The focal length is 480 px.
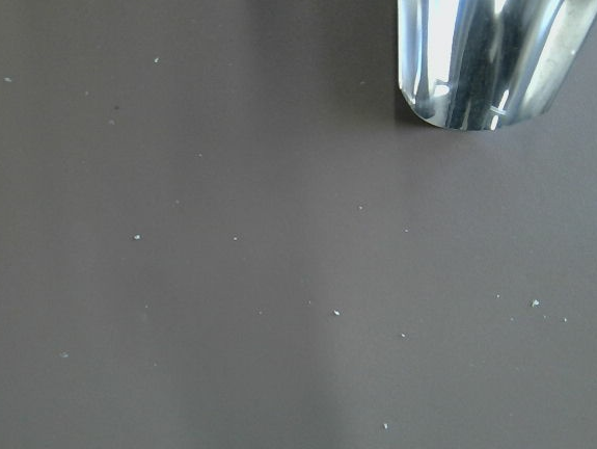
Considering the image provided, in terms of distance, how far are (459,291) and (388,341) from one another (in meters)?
0.05

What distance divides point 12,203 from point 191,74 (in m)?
0.13

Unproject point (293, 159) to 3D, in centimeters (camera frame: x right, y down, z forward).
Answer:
(-0.3, -3.4, 25.2)

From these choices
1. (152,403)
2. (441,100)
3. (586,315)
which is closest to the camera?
(441,100)

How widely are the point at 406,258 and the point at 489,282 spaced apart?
1.73 inches

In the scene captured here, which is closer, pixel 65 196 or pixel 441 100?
pixel 441 100

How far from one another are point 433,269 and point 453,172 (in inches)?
2.02

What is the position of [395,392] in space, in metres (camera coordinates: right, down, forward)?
(0.052, 0.091, 0.263)

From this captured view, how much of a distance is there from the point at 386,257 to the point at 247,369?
10.0 centimetres

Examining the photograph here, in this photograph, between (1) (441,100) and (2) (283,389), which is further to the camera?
(2) (283,389)

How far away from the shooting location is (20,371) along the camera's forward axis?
0.28 metres

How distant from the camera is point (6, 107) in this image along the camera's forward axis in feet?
0.86

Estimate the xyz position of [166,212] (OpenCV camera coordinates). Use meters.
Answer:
(-0.073, -0.007, 0.262)

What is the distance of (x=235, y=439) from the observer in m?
0.28

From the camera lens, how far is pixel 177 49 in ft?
0.82

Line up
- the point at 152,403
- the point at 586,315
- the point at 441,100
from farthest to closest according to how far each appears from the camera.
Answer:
the point at 152,403 > the point at 586,315 > the point at 441,100

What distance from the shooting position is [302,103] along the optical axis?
9.77 inches

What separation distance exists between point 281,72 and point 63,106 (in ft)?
0.40

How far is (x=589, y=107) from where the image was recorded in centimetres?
23.6

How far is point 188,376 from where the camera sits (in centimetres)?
27.3

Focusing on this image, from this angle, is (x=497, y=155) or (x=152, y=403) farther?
(x=152, y=403)

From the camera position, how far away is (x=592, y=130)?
0.778ft

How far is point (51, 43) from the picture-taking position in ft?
0.84
